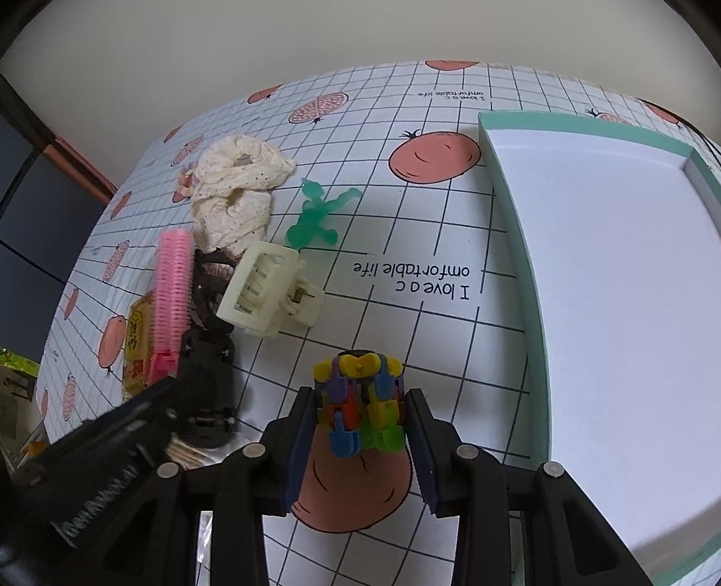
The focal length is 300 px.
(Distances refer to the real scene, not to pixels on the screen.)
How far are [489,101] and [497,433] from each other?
0.28m

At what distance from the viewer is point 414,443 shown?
3.46 inches

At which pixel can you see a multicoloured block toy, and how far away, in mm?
(360,397), 105 mm

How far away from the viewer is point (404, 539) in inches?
3.93

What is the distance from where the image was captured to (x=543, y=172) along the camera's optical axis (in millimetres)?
162

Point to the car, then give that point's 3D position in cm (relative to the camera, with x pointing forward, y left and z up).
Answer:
(207, 378), at (13.7, 8.2, -4.4)

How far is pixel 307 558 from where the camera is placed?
10.4 cm

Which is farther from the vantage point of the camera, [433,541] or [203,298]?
[203,298]

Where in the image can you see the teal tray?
[623,300]

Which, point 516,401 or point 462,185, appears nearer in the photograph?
point 516,401

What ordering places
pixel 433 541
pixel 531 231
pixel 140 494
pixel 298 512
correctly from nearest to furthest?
pixel 140 494
pixel 433 541
pixel 298 512
pixel 531 231

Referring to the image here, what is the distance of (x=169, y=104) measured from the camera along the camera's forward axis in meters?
0.51

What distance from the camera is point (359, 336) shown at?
15.4cm

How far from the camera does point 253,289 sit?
6.11 inches

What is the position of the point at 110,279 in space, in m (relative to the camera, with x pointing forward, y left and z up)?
(0.298, 0.343, 0.028)

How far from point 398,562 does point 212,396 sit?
0.423 ft

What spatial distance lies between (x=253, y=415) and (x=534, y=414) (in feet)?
0.48

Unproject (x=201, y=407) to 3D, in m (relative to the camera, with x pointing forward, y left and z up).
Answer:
(0.130, 0.084, -0.059)

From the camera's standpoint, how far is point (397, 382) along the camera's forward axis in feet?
0.36

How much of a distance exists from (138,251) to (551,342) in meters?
0.41
